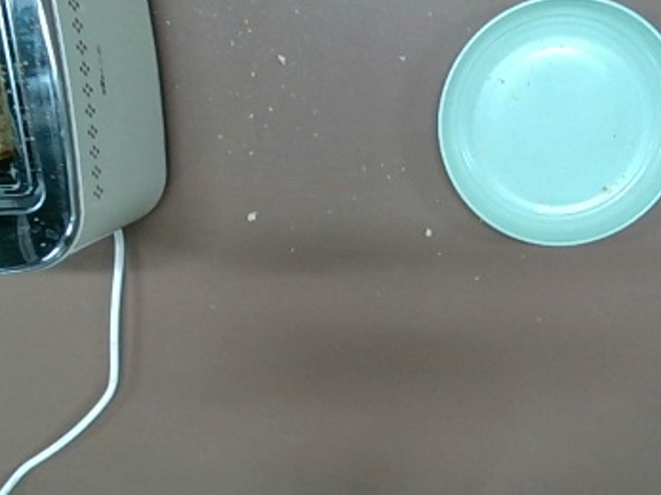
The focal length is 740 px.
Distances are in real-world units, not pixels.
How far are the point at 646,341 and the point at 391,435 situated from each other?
0.24 metres

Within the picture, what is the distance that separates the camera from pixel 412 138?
23.80 inches

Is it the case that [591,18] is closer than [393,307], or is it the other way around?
[591,18]

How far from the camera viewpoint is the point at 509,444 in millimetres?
662

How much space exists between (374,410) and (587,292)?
8.56 inches

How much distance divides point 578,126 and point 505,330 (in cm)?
18.5

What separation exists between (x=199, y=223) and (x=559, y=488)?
1.329 ft

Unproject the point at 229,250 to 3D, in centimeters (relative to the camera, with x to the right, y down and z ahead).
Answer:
(-8.5, 0.2, 65.0)

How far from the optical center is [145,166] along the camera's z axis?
1.908 feet

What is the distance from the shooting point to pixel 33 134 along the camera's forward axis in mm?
461

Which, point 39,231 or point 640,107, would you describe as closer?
point 39,231

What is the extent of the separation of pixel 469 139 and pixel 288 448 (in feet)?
1.07

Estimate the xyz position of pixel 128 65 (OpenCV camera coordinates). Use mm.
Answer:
(-145, -132, 549)

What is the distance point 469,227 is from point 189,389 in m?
0.29

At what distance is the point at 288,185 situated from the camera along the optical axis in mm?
629

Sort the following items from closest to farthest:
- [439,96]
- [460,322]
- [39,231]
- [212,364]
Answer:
[39,231]
[439,96]
[460,322]
[212,364]

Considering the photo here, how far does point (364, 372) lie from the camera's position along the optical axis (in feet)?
2.17

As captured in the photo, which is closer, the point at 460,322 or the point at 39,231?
the point at 39,231

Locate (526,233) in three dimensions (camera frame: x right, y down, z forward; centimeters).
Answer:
(16.2, -1.2, 59.7)

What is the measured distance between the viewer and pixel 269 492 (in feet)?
2.31

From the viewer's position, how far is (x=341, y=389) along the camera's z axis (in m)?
0.67

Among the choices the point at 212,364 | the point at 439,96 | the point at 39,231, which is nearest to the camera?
the point at 39,231

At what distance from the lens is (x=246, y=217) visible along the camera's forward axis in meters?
0.64
